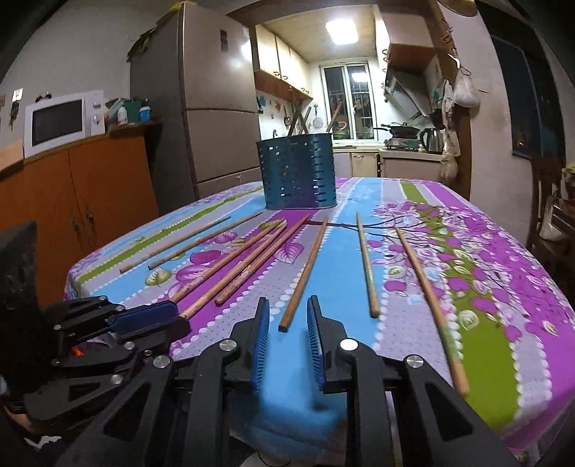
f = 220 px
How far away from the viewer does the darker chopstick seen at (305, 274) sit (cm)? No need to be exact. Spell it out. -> Twenty centimetres.
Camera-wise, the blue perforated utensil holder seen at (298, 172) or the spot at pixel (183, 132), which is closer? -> The blue perforated utensil holder seen at (298, 172).
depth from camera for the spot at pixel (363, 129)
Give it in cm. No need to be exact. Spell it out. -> Three hundred one centimetres.
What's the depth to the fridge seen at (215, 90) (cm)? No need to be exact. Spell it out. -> Eighty-six centimetres.
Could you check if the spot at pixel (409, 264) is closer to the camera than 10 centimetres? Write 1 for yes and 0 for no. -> 0
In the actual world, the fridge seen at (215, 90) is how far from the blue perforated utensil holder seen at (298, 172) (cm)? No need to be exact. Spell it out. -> Eighty-seven centimetres.
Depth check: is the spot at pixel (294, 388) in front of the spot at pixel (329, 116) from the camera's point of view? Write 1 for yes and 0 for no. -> 1
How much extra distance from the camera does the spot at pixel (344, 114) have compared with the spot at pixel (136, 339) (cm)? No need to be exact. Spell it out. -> Two hundred eighty-eight centimetres.
